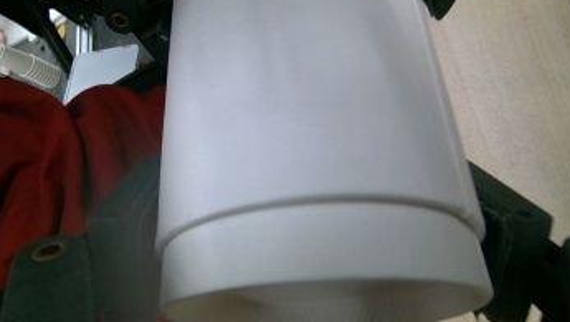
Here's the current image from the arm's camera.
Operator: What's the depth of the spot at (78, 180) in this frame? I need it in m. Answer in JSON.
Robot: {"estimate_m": 0.260}
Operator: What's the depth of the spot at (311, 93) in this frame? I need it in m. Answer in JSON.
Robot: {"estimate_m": 0.061}
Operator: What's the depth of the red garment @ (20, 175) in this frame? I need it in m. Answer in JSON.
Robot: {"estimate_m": 0.264}
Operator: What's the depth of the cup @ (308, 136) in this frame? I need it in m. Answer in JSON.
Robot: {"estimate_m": 0.058}
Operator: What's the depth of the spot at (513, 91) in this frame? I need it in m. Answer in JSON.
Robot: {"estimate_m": 0.167}
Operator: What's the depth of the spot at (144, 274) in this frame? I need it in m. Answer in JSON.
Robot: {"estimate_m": 0.067}
